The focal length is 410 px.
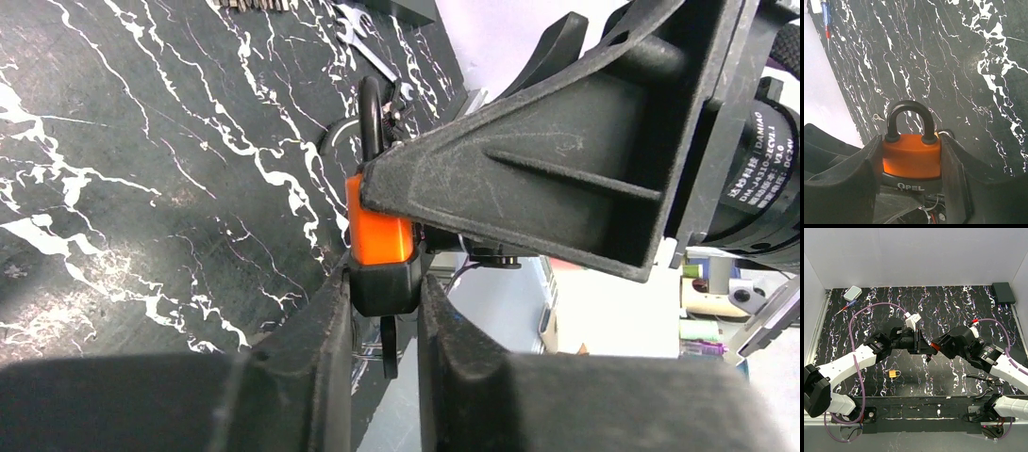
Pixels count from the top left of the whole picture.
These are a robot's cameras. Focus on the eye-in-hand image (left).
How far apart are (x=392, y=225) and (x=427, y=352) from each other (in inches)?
1.89

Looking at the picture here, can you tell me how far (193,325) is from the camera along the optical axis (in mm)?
286

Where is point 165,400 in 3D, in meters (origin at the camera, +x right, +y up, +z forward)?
(-0.018, -0.013, 0.031)

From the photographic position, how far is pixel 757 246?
0.515 ft

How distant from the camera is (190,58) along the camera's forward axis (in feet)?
0.944

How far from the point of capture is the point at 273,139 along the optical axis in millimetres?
343

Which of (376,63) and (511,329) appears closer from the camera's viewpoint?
(376,63)

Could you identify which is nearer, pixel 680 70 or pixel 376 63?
pixel 680 70

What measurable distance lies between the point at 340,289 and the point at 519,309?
0.743 meters

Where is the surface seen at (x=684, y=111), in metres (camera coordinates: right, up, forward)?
(0.079, 0.032, 0.109)

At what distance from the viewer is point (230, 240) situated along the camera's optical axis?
12.22 inches

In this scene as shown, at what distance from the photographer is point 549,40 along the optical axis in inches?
6.96

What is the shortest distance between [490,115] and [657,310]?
2906 mm

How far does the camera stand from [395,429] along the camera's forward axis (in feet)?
1.529

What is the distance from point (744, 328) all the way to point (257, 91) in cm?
76.1

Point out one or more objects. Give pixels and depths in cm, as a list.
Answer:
- key (389, 344): 13.2 cm

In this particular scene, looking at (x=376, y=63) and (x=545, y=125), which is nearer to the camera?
(x=545, y=125)

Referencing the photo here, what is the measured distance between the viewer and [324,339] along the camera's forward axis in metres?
0.083
